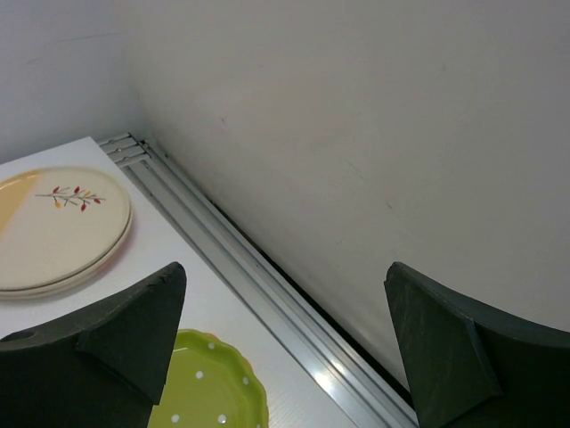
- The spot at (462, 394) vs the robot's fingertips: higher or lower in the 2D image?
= lower
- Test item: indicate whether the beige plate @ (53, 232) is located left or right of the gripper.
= left
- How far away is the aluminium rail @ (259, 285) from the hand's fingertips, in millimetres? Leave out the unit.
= 320
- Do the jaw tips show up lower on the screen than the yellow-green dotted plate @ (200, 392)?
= no
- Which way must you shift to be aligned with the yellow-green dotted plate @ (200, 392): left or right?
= left
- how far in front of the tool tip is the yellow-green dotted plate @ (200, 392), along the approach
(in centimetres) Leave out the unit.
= 1.6
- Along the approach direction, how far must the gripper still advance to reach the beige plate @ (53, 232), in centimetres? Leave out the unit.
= 20.5
